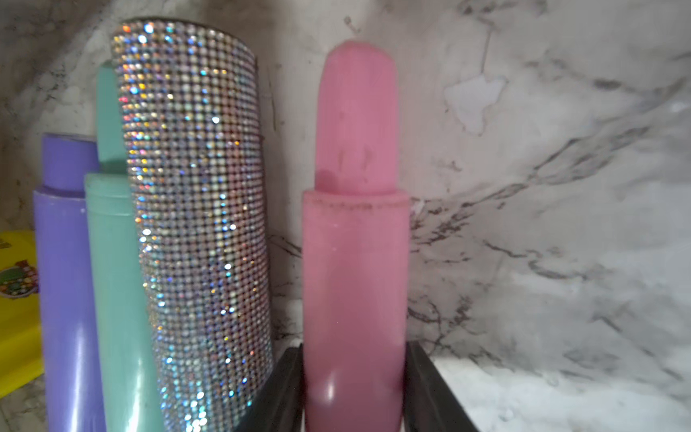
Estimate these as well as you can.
In this image, the depth of point (x=570, y=192) is roughly 0.078 m.
From the viewpoint of this photo, point (x=558, y=24) is 0.071 m away.
From the viewpoint of this photo, point (x=128, y=419) is 0.099 m away.
From the lens, point (x=474, y=126) is about 0.082 m away.
Point (x=534, y=333) and point (x=412, y=52) sit about 0.093 m from each other.
